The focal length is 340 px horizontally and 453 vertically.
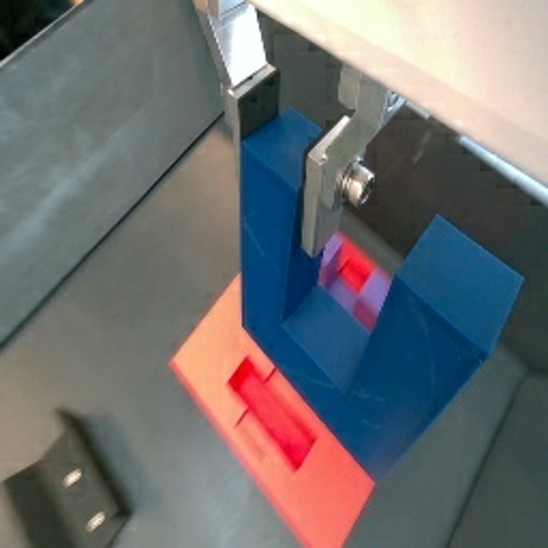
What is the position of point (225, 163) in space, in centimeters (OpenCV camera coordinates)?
(-7.0, -13.6, 55.3)

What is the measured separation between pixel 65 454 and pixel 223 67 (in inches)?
16.98

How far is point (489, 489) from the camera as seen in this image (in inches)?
13.99

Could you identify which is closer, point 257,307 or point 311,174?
point 311,174

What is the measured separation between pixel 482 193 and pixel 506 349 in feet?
0.56

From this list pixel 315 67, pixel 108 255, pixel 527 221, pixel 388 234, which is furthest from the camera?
pixel 108 255

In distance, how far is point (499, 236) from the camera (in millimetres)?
354

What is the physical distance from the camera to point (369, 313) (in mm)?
346

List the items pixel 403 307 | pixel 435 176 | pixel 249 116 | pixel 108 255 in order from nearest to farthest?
pixel 403 307 → pixel 249 116 → pixel 435 176 → pixel 108 255

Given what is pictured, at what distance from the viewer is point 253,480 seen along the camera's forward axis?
389 mm

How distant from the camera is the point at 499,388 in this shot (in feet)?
1.33

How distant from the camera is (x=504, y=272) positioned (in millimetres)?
103

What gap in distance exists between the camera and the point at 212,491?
38.8 cm

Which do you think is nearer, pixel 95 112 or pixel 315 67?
pixel 315 67

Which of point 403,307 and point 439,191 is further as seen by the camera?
point 439,191

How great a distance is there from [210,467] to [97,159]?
374mm

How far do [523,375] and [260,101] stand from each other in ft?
1.47

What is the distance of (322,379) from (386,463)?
0.04m

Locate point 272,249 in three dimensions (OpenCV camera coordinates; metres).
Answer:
(0.002, -0.008, 0.144)

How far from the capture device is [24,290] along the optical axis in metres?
0.47

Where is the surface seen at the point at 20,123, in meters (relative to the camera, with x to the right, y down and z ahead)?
(-0.343, -0.157, 0.458)

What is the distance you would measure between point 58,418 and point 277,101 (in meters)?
0.39

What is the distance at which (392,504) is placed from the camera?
1.215ft
